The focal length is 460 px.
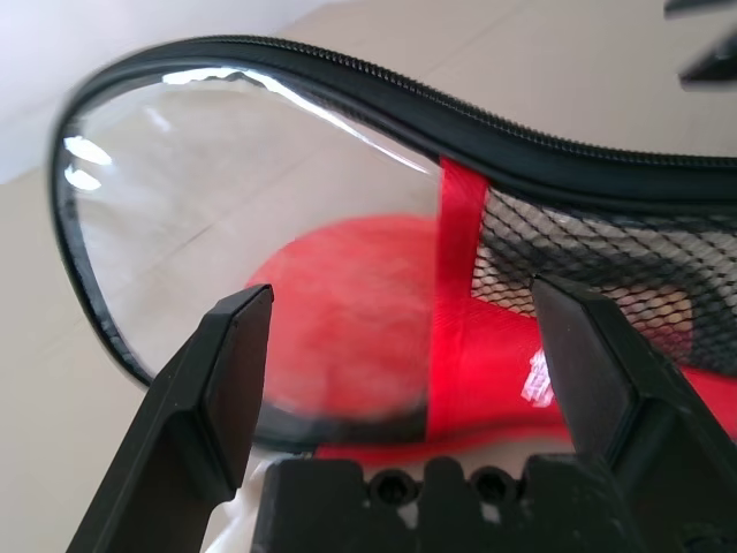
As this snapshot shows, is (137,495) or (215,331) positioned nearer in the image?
(137,495)

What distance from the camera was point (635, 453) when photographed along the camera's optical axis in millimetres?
73

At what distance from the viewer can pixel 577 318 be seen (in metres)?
0.092

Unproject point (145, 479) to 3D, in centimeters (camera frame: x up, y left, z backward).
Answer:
(-2.9, 3.2, -6.5)

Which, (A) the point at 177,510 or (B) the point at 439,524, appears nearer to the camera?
(B) the point at 439,524

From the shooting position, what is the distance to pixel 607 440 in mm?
76

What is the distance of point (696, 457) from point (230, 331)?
8.2cm

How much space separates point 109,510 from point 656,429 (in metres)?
0.080

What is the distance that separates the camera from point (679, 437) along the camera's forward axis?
0.066 meters

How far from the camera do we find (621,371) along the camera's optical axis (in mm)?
75

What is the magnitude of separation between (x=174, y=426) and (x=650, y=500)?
0.253 ft

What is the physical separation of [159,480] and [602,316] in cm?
8.4

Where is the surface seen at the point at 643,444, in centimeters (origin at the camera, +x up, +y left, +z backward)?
(-2.6, -4.4, -7.2)

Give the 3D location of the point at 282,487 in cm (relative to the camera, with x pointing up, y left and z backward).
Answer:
(-2.8, 1.1, -6.0)

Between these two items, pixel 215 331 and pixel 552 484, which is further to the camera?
pixel 215 331

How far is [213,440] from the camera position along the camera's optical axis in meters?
0.080

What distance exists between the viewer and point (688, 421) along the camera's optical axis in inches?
2.56

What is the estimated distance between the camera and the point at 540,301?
0.112 meters

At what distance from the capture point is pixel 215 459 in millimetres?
82

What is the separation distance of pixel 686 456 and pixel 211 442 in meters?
0.075

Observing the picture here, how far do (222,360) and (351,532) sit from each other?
0.045 m
